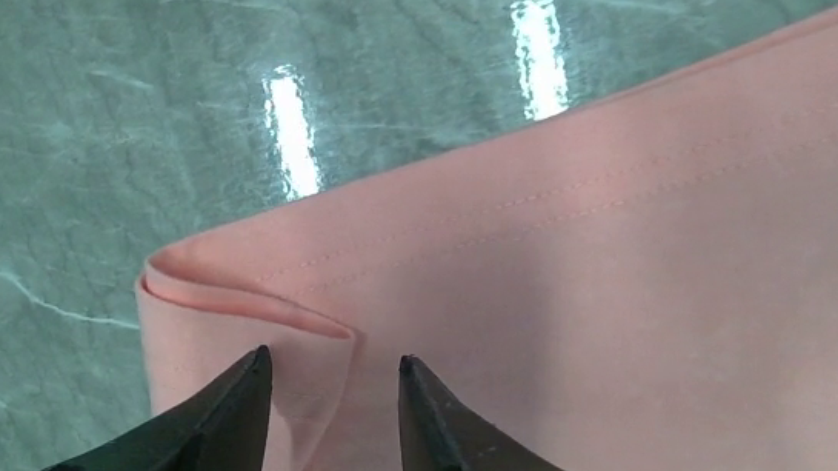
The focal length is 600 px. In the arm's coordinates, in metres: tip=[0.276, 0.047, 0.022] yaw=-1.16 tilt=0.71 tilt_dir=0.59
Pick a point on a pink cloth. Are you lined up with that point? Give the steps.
Pink cloth: pixel (606, 230)
Spot straight below the gripper: (342, 354)
Offset right in the picture ≈ 0.064 m
Offset up in the picture ≈ 0.035 m
Picture right, in the arm's axes = (cos(yaw), sin(yaw)) = (cos(-1.16), sin(-1.16)) = (0.399, -0.917)
Picture up, in the arm's axes = (-sin(yaw), cos(yaw)) = (0.917, 0.399)
Move = offset right × picture right + offset up × picture up = 0.064 × (0.399, -0.917) + 0.035 × (0.917, 0.399) = (0.058, -0.045) m
New position = tip + move = (0.276, 0.047) + (0.058, -0.045) = (0.334, 0.002) m
Length of the move = √(0.058² + (-0.045)²) = 0.073 m
Lined up (within 0.02 m)? 0.073 ≥ 0.02, so no
